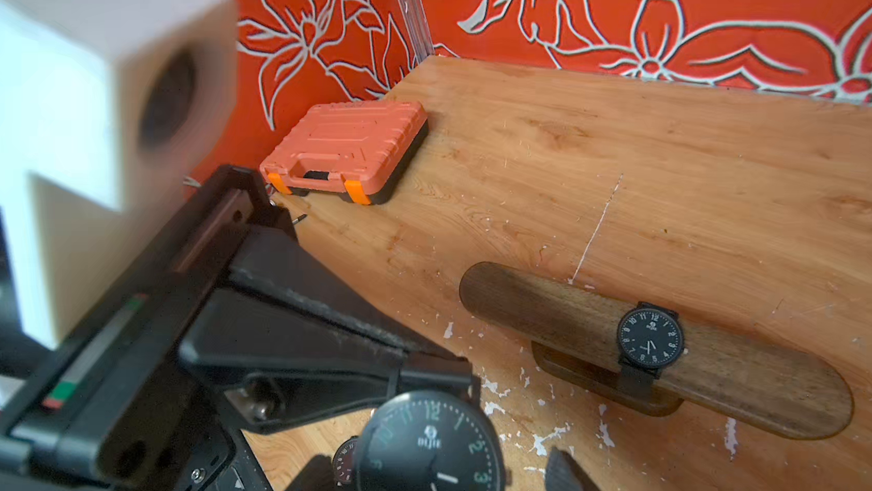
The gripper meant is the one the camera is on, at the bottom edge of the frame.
Operator: Which direction and how far sideways to align the fingertips with the stand seen at x=735, y=380 (centimeters)? Reply in plain English.
Robot: It comes to 18.6 cm to the right.
Operator: Along the direction of approach, how far does the stand seen at x=735, y=380 lie ahead of the tips (centimeters)? Reply in plain English.
Robot: 10.9 cm or so.
